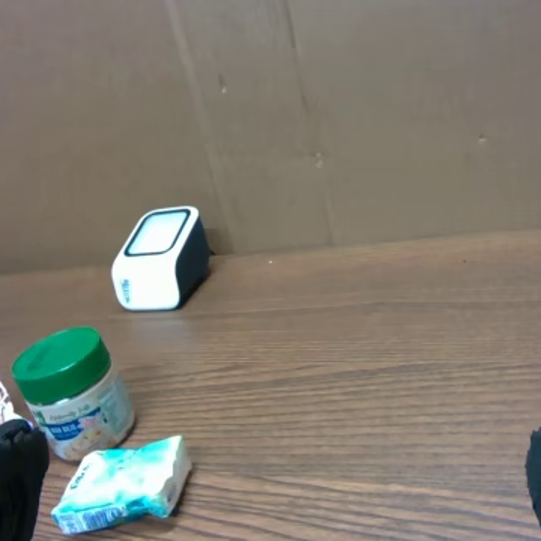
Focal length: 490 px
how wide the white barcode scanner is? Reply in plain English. It's about 117 millimeters across.
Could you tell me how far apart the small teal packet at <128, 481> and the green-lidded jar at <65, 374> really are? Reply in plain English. ~90 millimeters
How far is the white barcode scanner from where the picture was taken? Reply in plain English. 561 millimeters.
